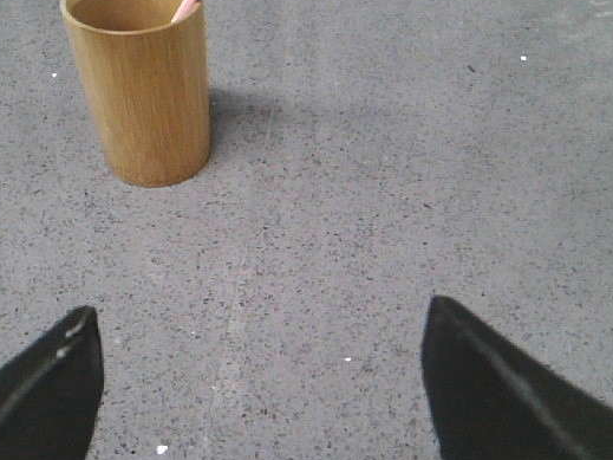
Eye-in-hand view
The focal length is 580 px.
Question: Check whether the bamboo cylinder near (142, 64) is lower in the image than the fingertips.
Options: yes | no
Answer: no

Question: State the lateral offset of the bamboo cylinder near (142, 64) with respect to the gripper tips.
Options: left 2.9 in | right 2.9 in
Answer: left 2.9 in

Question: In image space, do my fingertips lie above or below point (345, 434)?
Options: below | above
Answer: above

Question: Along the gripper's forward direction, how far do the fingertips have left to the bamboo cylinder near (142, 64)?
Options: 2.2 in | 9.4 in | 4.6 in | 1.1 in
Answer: 9.4 in

